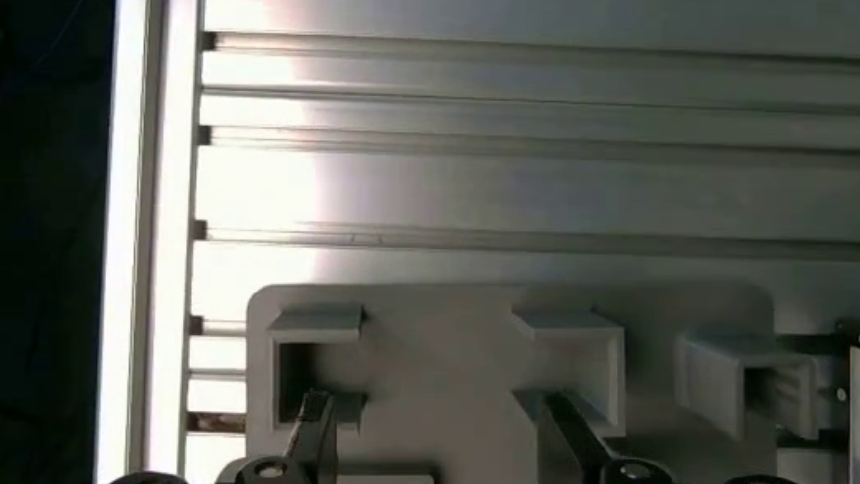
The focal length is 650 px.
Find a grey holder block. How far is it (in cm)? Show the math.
Location: (730, 374)
Endpoints: (675, 386), (816, 386)
Apparent size = 816 − 675 = 141 px
Physical size ≈ 5.1 cm
Depth = focal length × physical size ÷ apparent size = 650 × 5.1 ÷ 141 = 23.5 cm
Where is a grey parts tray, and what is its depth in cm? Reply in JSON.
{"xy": [439, 370], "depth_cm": 26.6}
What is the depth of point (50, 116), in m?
1.095
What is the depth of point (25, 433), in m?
1.072
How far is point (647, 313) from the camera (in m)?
0.269
